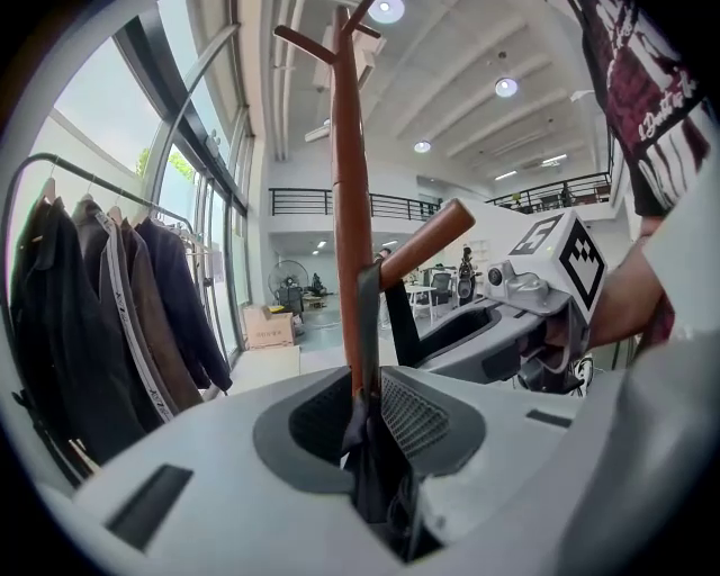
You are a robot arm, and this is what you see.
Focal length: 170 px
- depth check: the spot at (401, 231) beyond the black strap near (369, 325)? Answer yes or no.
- Yes.
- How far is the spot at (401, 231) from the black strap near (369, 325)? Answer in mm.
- 5724 mm.
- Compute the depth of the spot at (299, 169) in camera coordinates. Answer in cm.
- 430.4 cm.
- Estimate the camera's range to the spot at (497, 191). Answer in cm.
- 579.0 cm.
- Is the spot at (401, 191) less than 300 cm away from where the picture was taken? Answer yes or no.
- No.
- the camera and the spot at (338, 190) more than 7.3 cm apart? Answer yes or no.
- Yes.
